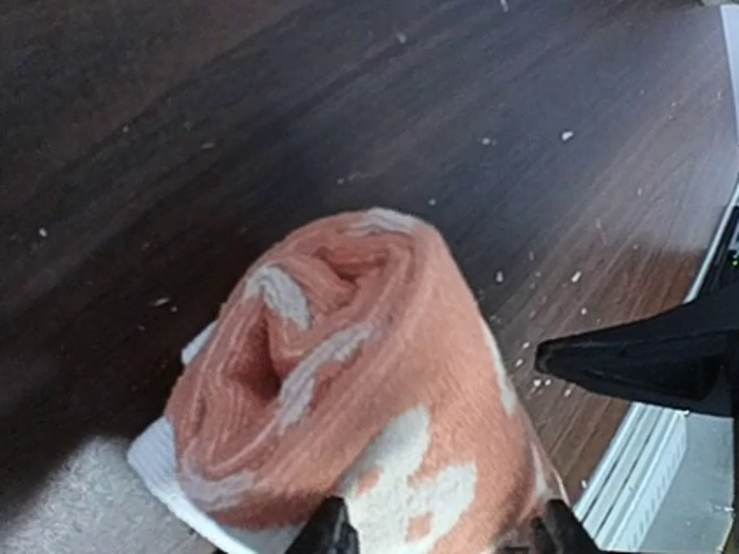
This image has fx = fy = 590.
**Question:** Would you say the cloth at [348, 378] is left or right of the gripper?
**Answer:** Left.

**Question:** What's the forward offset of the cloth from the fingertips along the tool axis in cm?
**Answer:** 1.7 centimeters.

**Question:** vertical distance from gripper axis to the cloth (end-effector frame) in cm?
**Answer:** Up: 2.0 centimeters.

